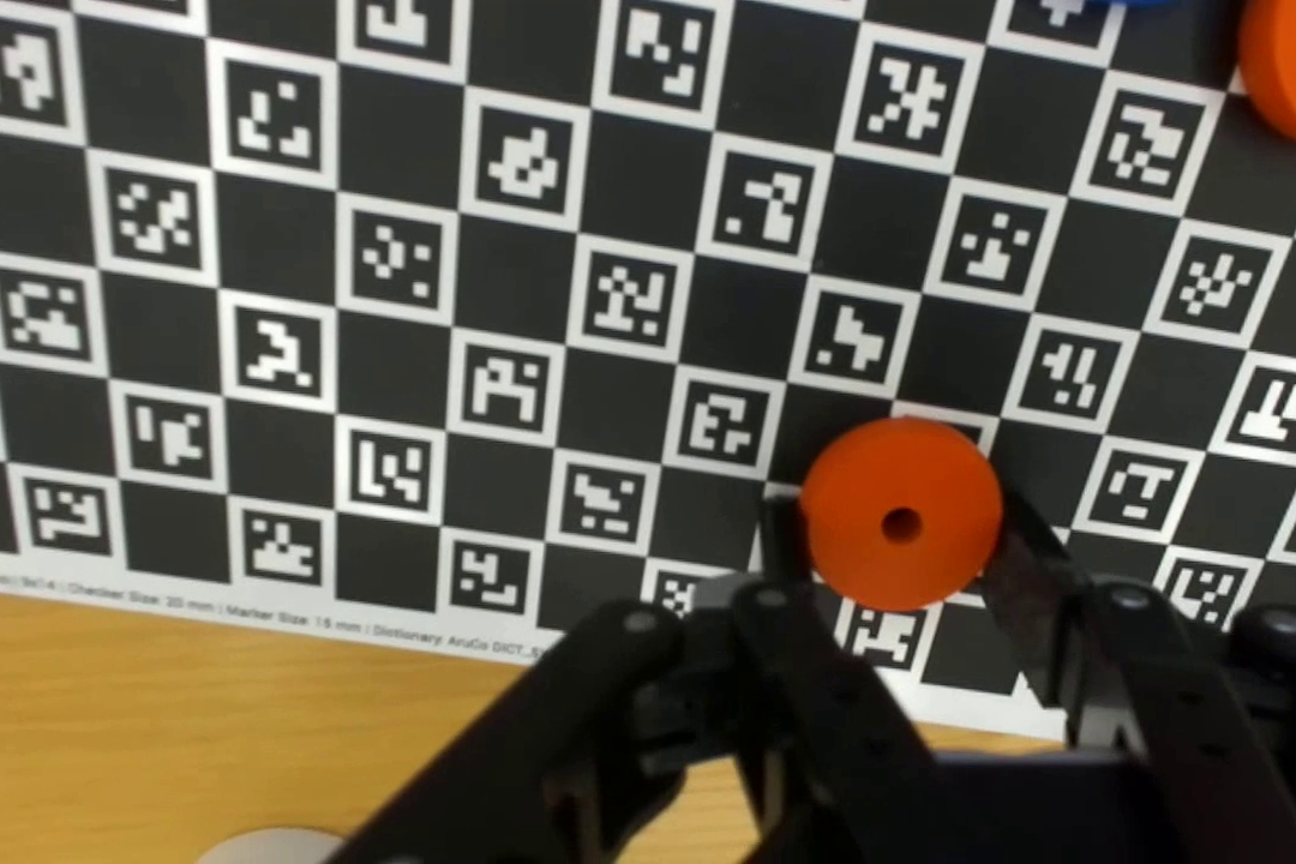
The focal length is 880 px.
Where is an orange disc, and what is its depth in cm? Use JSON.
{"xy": [904, 493], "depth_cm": 15.5}
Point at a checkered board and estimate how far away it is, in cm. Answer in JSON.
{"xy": [461, 277], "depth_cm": 15.1}
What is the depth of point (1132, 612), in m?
0.123
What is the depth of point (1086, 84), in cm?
14.0
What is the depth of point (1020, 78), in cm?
13.9
